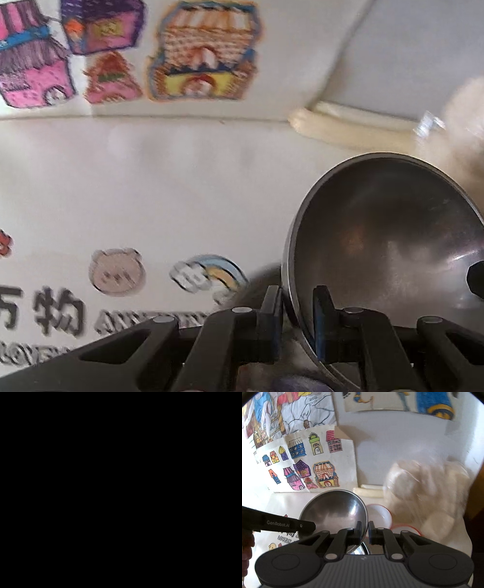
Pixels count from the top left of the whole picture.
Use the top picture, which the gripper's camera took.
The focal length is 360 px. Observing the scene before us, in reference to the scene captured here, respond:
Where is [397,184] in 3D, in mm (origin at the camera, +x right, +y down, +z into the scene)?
(77, -6, 169)

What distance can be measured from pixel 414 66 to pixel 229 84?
0.161 m

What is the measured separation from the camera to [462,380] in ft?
0.176

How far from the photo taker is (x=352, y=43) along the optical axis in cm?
25.1

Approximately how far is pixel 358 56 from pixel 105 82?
0.666ft

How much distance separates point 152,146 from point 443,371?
270mm

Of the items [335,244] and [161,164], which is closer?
[335,244]

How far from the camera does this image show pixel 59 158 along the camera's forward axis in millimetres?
273

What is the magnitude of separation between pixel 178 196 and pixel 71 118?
0.124 metres

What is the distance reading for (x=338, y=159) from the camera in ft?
1.047

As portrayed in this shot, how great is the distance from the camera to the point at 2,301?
8.62 inches

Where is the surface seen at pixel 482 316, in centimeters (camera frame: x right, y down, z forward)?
(12.3, 6.4, 14.7)

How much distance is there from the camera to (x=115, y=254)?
253 millimetres

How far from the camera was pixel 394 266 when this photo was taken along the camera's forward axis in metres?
0.175

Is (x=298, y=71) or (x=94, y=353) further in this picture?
(x=298, y=71)

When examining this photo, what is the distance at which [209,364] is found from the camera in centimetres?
7.0

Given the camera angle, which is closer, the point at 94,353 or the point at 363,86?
the point at 94,353
